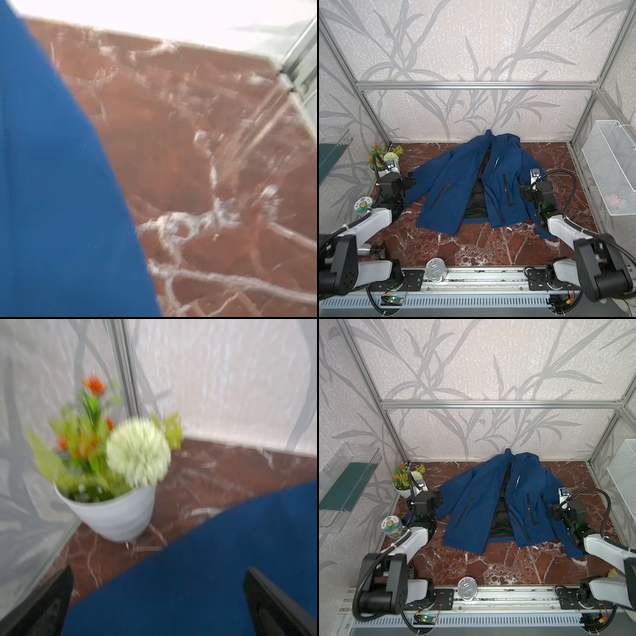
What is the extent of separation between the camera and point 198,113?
413mm

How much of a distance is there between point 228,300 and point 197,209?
6.5cm

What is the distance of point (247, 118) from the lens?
0.43m

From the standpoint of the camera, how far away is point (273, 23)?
0.54 metres

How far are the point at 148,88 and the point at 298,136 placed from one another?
0.13 m

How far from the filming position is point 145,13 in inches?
19.57

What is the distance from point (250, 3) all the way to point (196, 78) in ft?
0.39

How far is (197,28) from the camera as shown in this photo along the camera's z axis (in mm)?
525

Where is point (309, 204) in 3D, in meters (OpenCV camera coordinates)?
(0.102, 0.034, 0.389)

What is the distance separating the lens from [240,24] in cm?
53.4

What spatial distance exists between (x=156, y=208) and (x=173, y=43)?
213 mm

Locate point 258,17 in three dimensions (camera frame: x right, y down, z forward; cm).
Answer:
(9.1, -13.6, 53.3)

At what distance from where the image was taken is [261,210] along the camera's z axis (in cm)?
36.3

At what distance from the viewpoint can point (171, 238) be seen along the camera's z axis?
12.10 inches

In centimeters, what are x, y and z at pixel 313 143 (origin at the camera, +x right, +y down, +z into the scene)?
(11.8, -1.0, 44.5)

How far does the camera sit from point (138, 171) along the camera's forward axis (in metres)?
0.34
